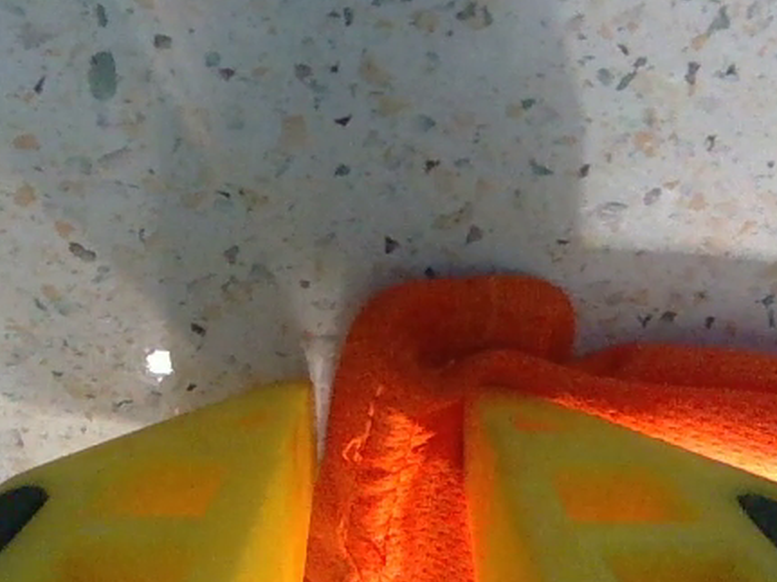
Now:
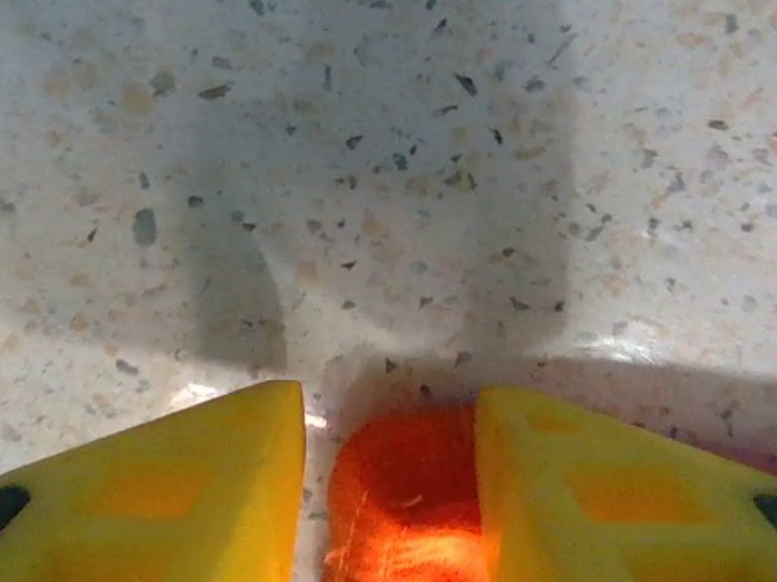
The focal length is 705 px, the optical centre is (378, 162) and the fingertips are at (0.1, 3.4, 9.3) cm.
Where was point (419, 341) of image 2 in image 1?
[424, 214]
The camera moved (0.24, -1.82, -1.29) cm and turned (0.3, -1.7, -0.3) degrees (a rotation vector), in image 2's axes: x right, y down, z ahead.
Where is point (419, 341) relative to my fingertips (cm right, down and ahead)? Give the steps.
In image 1: (424, 214)
Lens distortion: small
Without the rotation = (424, 214) rotated by (-0.3, 1.7, 0.3) degrees = (445, 218)
Parallax in y = 218 - 341 = -123 px
Pixels from centre = 218 - 162 = 56 px
Depth = (focal length * move down - pixels from centre * move ahead) / parallax = (705 * (-1.82) - 56 * (-1.29)) / (-123) = (-1283.1 - (-72.24)) / (-123) = -1210.86 / (-123) = 9.8 cm
Right of the camera = (x - centre x) * depth / focal length = (419 - 378) * 9.8 / 705 = 0.6 cm
Down from the camera = (y - centre y) * depth / focal length = (341 - 162) * 9.8 / 705 = 2.5 cm
From the fingertips = (right, down, depth) - fingertips = (0.6, 2.5, 9.8) - (0.1, 3.4, 9.3) = (0.5, -0.9, 0.5) cm
Between the fingers? maybe
